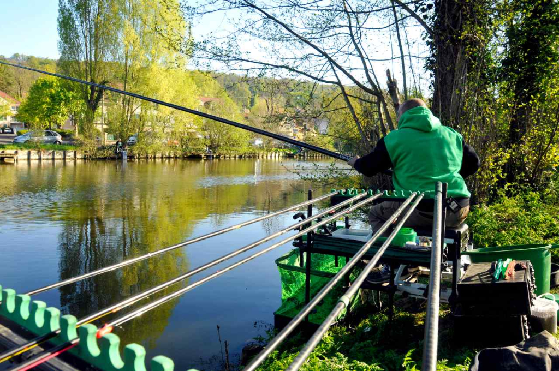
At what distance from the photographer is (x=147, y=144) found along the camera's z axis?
3853 cm

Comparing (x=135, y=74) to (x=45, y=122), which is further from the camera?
(x=45, y=122)

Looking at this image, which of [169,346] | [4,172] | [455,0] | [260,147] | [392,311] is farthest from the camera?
[260,147]

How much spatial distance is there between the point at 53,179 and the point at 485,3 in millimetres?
18843

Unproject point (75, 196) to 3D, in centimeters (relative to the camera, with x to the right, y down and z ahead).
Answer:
(-690, 36, 1686)

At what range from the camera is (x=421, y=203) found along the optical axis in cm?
404

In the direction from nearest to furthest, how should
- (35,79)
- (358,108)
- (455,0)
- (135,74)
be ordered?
(455,0) < (358,108) < (135,74) < (35,79)

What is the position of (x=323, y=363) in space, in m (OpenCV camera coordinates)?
(0.29, 1.18, 3.30)

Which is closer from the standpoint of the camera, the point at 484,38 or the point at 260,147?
the point at 484,38

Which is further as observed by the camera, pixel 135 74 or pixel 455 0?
pixel 135 74

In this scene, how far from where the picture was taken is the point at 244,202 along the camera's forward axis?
16.9 meters

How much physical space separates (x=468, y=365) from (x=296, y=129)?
7.65m

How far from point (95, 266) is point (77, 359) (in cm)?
840

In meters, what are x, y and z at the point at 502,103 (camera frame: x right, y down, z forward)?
(3.83, -1.41, 8.55)

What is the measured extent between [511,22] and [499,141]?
219cm

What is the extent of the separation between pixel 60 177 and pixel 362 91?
17.3 metres

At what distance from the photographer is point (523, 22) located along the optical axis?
911 cm

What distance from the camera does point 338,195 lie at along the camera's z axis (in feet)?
14.7

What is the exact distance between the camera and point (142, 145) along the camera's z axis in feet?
125

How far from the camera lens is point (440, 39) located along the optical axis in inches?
337

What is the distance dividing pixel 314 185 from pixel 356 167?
6196 millimetres

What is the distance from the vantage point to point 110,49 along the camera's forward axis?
37.0m

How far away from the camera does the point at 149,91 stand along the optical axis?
37.1 metres
